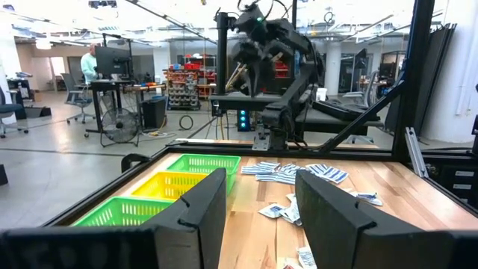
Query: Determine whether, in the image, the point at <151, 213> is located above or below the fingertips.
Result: The point at <151, 213> appears below the fingertips in the image.
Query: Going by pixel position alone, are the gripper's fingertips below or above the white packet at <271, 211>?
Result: The gripper's fingertips appear above the white packet at <271, 211> in the photo.
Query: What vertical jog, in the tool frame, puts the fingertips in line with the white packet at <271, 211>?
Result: Move the gripper 0.229 m down.
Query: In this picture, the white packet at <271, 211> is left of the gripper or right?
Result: Right, I think.
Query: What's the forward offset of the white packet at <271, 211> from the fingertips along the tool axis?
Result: About 0.271 m along the axis.
